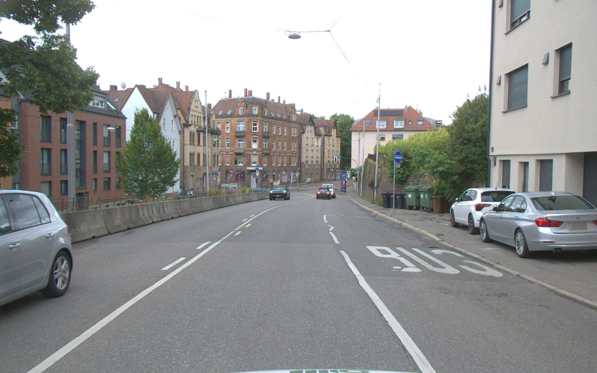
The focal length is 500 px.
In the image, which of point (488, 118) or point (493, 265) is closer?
point (493, 265)

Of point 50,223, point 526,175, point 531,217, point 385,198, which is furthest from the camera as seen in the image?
point 385,198

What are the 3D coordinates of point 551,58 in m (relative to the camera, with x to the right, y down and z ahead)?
(7.82, -3.79, 15.46)

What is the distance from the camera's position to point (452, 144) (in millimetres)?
24455

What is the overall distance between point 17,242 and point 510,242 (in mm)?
11331

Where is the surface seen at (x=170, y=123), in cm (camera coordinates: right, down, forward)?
(-1851, -862, 7270)

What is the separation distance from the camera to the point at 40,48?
1454cm

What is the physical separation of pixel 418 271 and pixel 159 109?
213ft

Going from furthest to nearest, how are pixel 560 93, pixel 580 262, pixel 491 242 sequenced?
pixel 560 93
pixel 491 242
pixel 580 262

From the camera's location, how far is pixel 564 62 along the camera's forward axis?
15.0 meters

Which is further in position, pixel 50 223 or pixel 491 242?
pixel 491 242

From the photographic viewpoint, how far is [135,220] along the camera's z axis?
1910cm

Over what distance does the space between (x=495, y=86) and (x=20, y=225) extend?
18886 millimetres

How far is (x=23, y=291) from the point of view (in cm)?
591

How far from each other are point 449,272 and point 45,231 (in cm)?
654

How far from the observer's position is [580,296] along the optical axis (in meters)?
7.36

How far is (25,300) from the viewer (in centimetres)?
652

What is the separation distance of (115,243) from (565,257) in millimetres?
10879

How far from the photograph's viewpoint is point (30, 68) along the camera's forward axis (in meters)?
13.8

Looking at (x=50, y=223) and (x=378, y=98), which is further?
(x=378, y=98)

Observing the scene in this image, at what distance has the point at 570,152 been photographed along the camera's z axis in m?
14.5

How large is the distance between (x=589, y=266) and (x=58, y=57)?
1515 centimetres

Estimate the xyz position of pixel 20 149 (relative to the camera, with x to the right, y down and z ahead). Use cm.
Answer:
(-851, -109, 1544)
